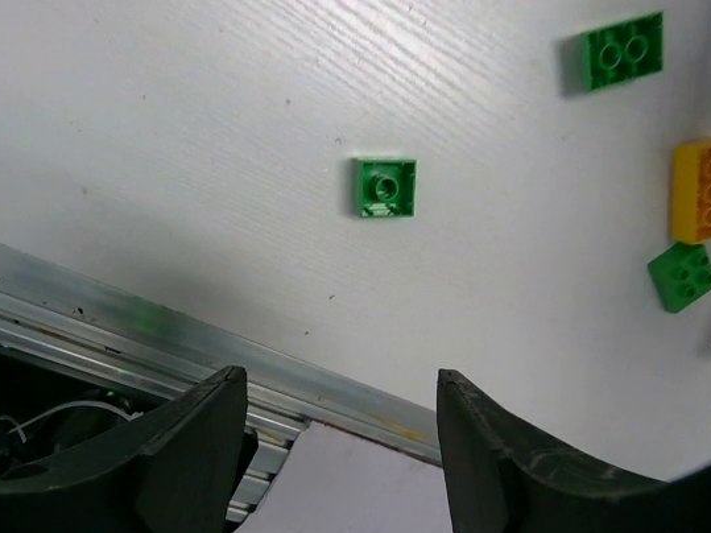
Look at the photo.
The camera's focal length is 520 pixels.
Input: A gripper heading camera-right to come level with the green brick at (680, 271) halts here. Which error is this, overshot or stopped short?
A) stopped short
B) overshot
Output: A) stopped short
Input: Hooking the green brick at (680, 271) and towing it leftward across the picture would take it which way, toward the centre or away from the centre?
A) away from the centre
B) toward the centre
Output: B) toward the centre
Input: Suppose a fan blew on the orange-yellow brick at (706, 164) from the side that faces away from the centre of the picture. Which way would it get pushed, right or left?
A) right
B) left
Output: B) left
